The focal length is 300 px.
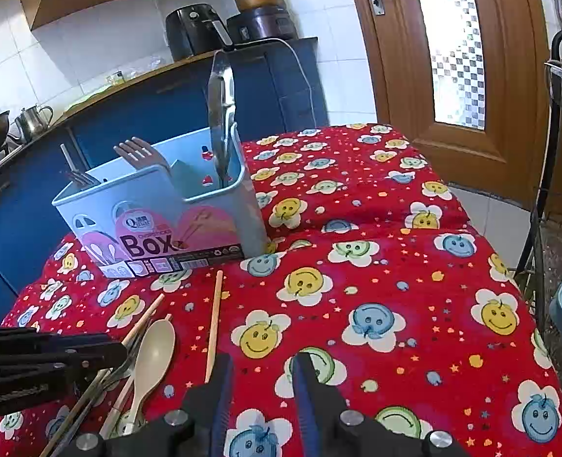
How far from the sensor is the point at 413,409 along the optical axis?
0.12 meters

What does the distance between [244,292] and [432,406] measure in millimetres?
155

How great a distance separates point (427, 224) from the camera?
26.9cm

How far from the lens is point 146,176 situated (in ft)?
0.69

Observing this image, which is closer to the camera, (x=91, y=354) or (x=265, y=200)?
(x=91, y=354)

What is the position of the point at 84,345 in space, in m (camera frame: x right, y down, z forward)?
(-0.134, 0.074, 0.160)

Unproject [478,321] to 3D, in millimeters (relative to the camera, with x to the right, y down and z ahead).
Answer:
(127, 52, 154)

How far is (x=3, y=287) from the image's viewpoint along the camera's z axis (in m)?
0.53

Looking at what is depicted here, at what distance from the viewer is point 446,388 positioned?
0.13 meters

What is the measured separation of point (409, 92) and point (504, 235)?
777 millimetres

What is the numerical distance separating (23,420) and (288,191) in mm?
363

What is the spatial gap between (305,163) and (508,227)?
118.1 centimetres

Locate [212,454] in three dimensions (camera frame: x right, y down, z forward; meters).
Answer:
(-0.017, 0.057, 0.059)

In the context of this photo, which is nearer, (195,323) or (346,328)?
(346,328)

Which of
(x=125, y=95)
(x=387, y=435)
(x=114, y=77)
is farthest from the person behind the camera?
(x=114, y=77)

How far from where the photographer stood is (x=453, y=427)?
4.22 inches

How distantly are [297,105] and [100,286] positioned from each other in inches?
51.78

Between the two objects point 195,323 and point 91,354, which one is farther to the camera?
point 195,323

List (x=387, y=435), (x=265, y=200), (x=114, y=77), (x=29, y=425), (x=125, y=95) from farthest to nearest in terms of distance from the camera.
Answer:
(x=114, y=77), (x=125, y=95), (x=265, y=200), (x=29, y=425), (x=387, y=435)

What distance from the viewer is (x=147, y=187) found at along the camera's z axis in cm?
21.8

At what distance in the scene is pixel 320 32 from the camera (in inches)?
51.65

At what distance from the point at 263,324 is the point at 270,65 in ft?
4.15

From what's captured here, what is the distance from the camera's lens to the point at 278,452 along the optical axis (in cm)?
11.8
